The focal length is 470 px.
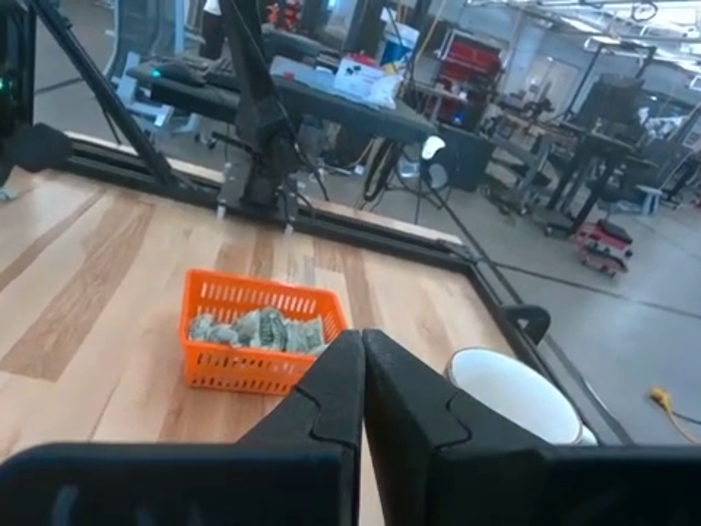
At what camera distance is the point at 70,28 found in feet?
1.977

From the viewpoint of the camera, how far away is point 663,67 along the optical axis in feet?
14.354

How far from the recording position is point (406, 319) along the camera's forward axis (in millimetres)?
614

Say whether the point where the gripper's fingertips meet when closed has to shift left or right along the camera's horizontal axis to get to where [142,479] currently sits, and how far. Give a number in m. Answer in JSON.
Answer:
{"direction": "left", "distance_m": 0.018}

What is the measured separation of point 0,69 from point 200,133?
8.797ft

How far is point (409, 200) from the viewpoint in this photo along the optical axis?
3.817 meters

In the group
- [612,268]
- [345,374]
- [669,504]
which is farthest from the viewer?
[612,268]

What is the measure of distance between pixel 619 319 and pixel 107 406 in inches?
140.75

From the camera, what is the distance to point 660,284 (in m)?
4.298

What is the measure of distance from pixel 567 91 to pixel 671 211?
64.80 inches

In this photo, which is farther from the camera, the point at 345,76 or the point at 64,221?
the point at 345,76

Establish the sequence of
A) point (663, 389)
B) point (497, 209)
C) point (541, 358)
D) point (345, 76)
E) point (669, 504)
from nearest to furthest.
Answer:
point (669, 504) → point (541, 358) → point (345, 76) → point (663, 389) → point (497, 209)

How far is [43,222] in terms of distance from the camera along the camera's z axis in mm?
529

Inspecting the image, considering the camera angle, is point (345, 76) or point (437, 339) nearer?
point (437, 339)

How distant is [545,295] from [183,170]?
294.0 centimetres

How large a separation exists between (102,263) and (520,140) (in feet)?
14.621

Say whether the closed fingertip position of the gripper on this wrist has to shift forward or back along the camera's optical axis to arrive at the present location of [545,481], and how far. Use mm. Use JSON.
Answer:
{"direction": "back", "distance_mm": 72}

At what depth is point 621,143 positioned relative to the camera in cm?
418.2

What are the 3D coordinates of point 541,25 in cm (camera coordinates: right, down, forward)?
(162.2, -203.3, 418.6)

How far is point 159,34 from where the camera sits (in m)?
2.398

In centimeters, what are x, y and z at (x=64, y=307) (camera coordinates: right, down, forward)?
(-26.5, 4.1, 42.0)

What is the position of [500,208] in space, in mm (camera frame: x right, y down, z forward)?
(1434, -529, 4710)

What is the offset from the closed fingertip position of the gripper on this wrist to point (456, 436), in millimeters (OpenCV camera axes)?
(11, 3, -48)

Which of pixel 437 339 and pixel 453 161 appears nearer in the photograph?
pixel 437 339

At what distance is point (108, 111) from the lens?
0.641 metres

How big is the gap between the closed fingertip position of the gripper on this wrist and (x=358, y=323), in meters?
0.462

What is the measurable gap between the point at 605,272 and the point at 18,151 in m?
4.387
